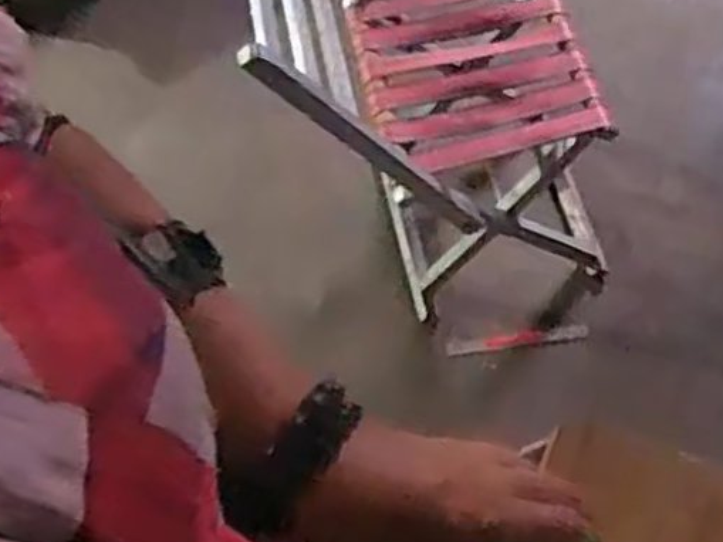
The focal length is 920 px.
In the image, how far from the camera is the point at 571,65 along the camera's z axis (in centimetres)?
128.6

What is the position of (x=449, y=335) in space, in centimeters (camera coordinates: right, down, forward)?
(15.3, 11.0, 157.8)

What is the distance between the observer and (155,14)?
7.156 ft

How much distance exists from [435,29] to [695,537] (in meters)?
1.03

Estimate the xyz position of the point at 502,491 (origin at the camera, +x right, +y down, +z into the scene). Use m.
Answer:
(0.065, 0.101, 0.424)

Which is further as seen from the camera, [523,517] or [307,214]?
[307,214]

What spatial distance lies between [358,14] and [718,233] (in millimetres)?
784

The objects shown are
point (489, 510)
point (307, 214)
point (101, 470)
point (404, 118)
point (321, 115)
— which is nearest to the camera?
point (101, 470)

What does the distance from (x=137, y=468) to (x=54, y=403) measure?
0.04 metres

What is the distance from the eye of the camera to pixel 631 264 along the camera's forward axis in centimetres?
170.4

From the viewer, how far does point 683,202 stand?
1.69 meters

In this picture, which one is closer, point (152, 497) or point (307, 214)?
point (152, 497)

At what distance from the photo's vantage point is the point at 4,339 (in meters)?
0.27

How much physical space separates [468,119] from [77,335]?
3.456 ft

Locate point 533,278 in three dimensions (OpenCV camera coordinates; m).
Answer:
(0.293, 0.013, 1.540)

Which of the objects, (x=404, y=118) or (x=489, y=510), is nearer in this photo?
(x=489, y=510)

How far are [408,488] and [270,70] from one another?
64.3cm

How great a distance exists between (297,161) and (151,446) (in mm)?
1856

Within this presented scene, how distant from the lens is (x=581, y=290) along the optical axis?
151.7 cm

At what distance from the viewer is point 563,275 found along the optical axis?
1527mm

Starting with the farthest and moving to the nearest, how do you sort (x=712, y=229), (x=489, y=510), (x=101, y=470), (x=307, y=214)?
(x=307, y=214)
(x=712, y=229)
(x=489, y=510)
(x=101, y=470)

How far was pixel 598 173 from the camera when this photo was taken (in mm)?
1754

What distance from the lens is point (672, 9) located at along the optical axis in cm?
180.5
